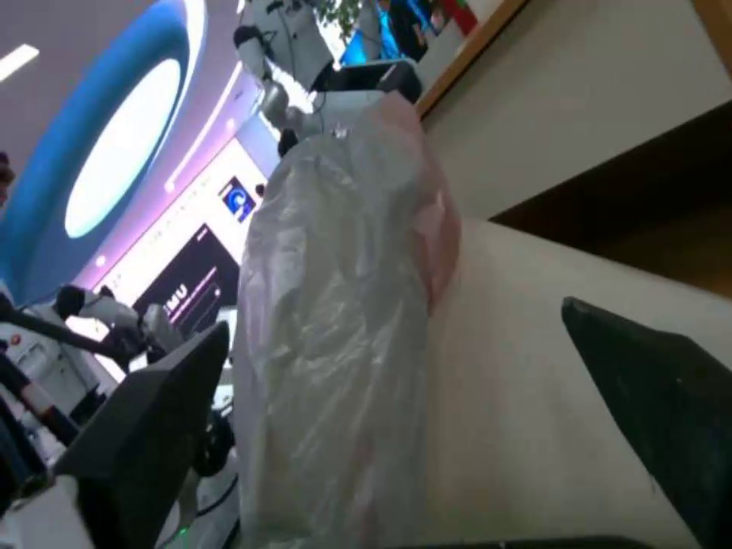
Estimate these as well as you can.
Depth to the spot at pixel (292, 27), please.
1669 mm.
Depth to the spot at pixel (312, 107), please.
1648 mm.
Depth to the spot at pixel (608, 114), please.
375 mm.
